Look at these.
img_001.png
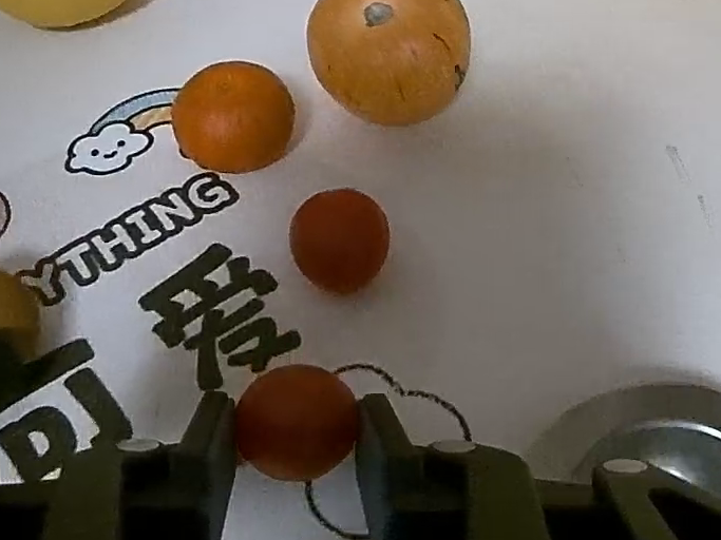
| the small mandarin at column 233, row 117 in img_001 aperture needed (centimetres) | 3.4 |
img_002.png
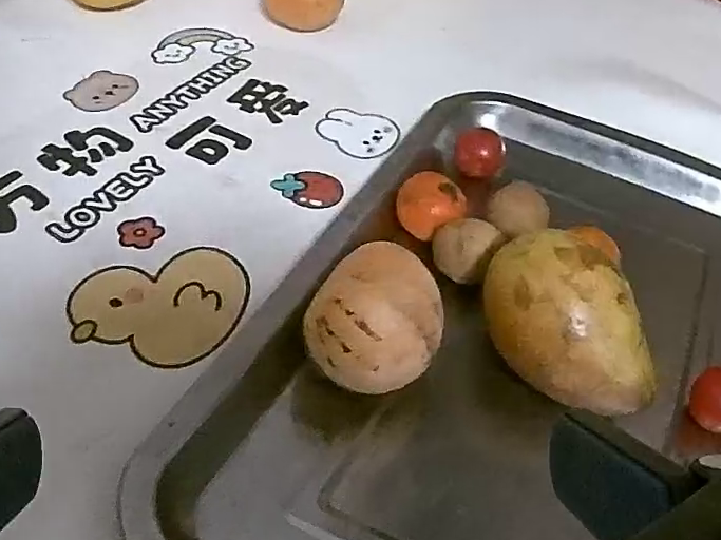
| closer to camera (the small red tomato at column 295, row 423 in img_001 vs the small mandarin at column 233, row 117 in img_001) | small red tomato |
